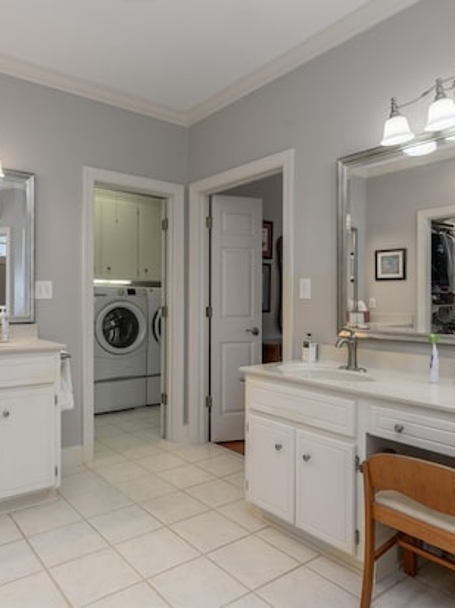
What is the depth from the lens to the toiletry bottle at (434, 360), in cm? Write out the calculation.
Edge pixels: (434, 333), (434, 382)
Real size parallel to the image plane ≈ 21.8 cm
Size in pixels = 382 - 333 = 49 px
Focal length ≈ 430 px
Distance = focal length × real size / size in pixels = 430 × 21.8 / 49 = 191.3 cm
